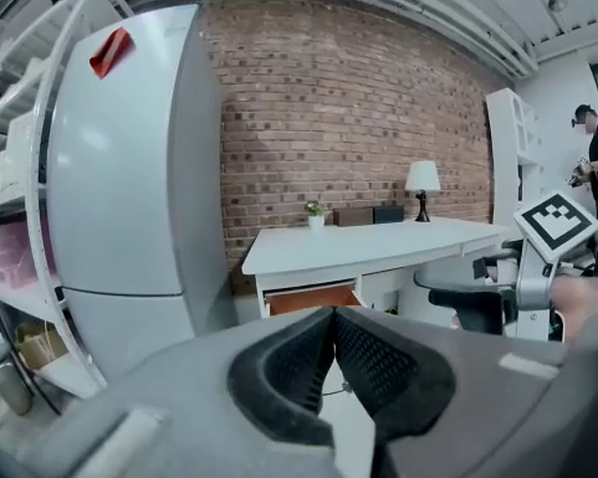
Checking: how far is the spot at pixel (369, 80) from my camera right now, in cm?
92.7 cm.
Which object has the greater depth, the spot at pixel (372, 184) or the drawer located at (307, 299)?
It would be the spot at pixel (372, 184).
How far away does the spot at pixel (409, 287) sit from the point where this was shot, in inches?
Depth: 41.7 in.
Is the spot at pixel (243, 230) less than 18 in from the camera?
Nope.
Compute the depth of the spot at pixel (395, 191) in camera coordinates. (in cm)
It's roughly 111.2 cm from the lens.
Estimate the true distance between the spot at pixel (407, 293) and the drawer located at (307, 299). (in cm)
approx 83.6 cm
